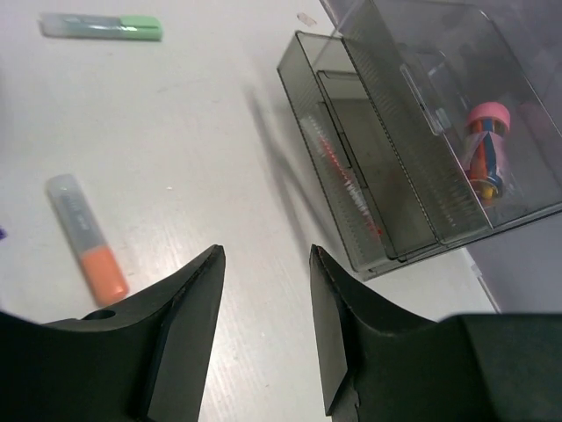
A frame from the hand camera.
[request] How far forward along the approach axis does the thin red pen seen at (342, 176) sit relative to the gripper's fingertips? Roughly is fine.
[reply] about 152 mm
[request] which way to nudge the arm for the thin red pen seen at (342, 176), left or right
[reply] right
